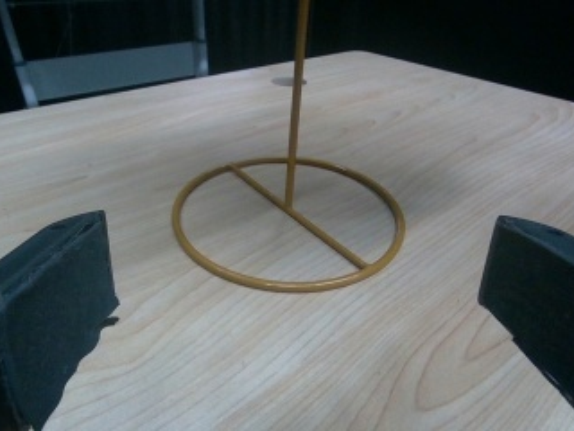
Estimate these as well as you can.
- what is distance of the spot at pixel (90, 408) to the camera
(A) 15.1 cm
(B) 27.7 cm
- (A) 15.1 cm
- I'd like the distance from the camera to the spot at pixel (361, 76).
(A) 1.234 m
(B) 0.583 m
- (B) 0.583 m
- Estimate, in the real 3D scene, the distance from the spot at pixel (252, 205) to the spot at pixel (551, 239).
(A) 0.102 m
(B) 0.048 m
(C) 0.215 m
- (C) 0.215 m
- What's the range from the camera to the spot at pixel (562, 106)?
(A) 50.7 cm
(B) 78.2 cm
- (A) 50.7 cm
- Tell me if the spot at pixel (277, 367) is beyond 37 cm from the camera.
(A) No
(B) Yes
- (A) No
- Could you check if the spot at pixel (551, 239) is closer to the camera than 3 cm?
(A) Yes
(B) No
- (B) No
